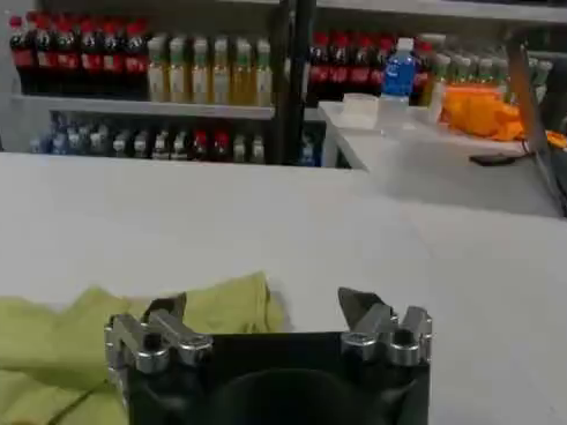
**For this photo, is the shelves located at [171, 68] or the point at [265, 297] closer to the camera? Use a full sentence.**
Of the shelves located at [171, 68] and the point at [265, 297], the shallower in depth is the point at [265, 297].

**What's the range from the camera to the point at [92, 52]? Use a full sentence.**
By my estimate, the point at [92, 52] is 1188 millimetres from the camera.

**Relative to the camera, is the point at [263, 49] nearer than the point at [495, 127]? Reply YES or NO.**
NO

